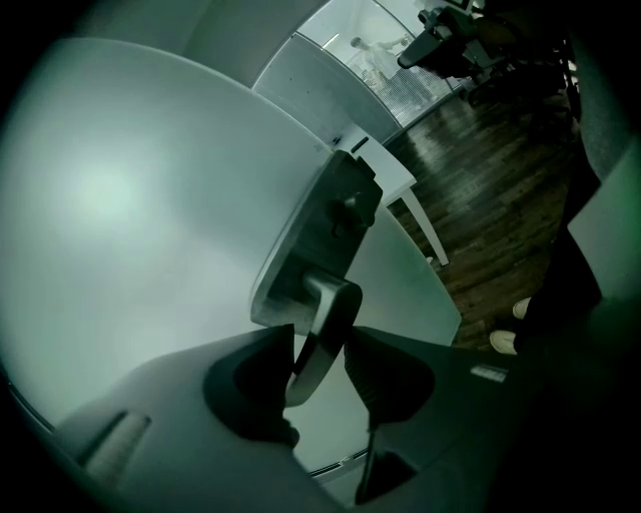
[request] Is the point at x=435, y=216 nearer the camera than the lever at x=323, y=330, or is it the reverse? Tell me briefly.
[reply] The lever at x=323, y=330, it seems.
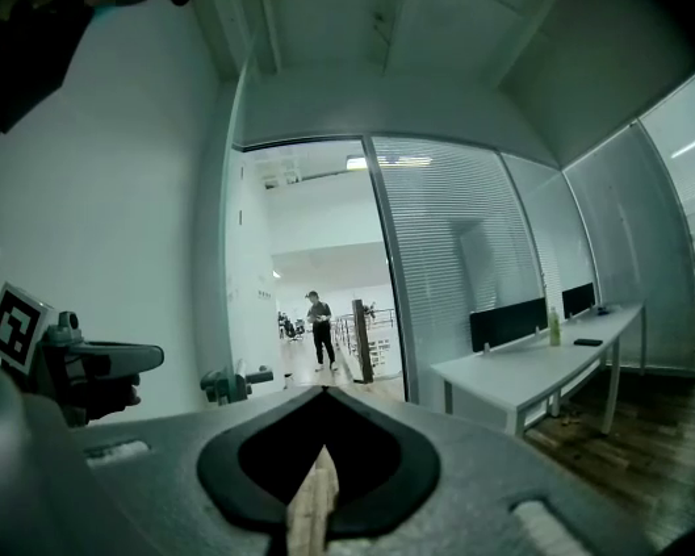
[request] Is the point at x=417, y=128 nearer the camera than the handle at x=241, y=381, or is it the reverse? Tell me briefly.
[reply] The handle at x=241, y=381, it seems.
